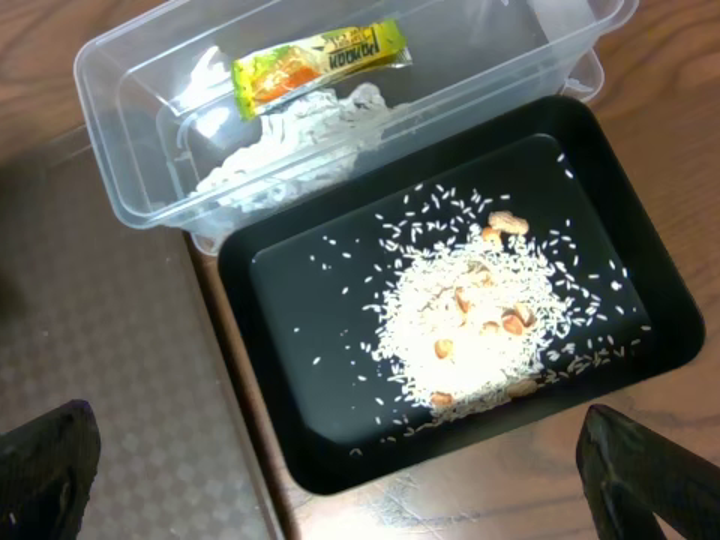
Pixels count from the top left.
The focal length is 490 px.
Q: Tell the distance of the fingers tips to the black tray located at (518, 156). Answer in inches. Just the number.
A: 12.5
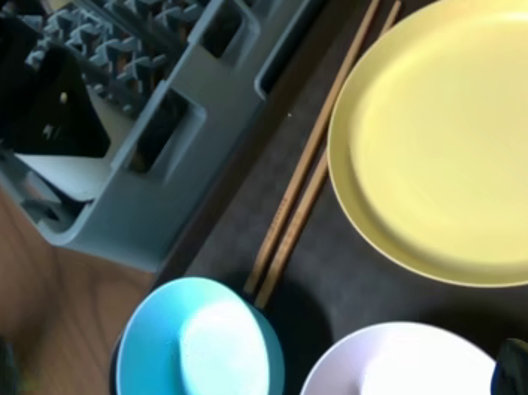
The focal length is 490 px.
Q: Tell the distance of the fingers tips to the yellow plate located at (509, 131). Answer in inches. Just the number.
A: 10.3
